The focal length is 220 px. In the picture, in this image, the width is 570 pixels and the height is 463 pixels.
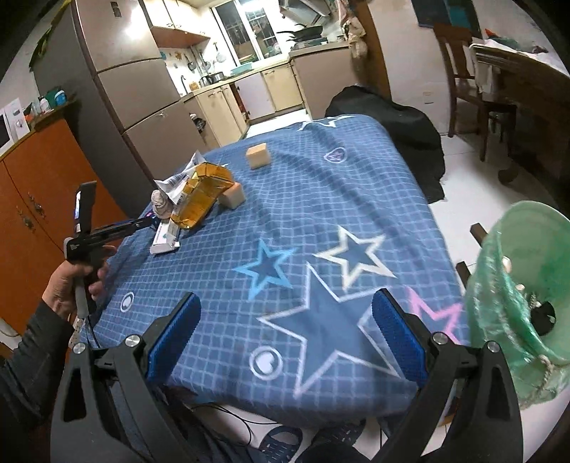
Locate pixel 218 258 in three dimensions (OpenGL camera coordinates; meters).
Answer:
(-0.083, -0.028, -0.257)

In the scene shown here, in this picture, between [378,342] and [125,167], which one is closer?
[378,342]

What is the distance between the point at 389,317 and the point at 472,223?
0.994 metres

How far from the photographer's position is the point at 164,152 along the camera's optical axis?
956 mm

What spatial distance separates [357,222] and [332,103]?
1.417 meters

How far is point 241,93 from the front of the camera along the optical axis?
2.649 meters

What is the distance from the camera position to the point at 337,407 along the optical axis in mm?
113

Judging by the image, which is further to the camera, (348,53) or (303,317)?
(348,53)

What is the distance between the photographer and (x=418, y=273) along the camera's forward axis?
16.0cm

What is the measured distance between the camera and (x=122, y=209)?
95.0 cm

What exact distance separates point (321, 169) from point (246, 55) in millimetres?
3709

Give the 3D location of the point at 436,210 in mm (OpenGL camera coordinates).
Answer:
(688, 117, -836)

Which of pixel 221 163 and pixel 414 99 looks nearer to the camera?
pixel 221 163

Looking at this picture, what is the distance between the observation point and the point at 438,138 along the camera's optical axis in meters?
0.993

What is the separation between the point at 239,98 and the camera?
2.696 meters

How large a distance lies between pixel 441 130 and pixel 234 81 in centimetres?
270.2

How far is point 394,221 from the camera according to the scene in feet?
0.673
